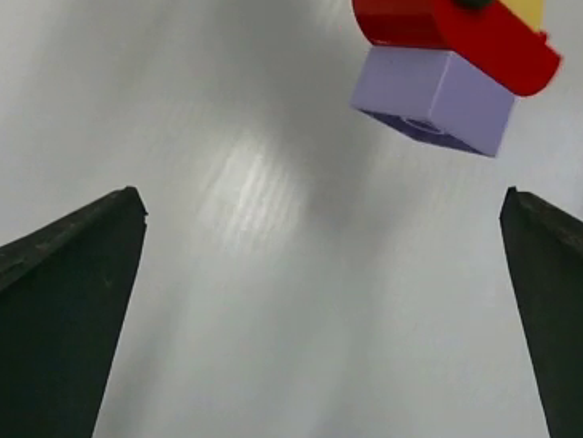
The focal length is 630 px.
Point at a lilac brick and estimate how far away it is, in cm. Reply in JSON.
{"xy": [428, 95], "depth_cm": 16.0}
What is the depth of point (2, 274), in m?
0.095
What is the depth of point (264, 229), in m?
0.324
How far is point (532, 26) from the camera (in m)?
0.176
